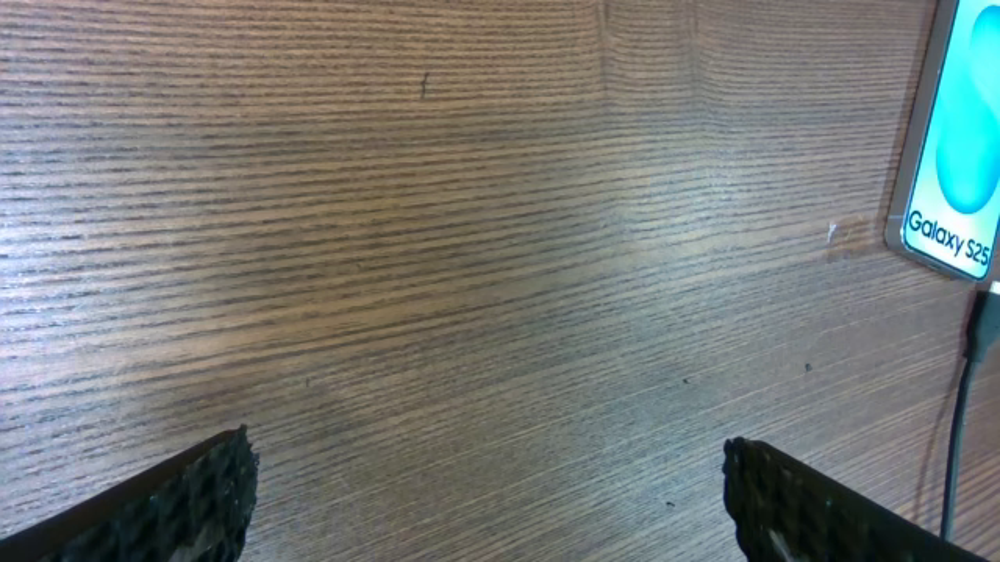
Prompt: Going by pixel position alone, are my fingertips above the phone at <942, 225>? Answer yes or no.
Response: no

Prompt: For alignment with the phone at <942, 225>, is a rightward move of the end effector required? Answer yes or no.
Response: yes

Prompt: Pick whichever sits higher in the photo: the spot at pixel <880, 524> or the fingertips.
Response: the fingertips

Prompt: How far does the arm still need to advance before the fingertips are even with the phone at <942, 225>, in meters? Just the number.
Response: 0.140

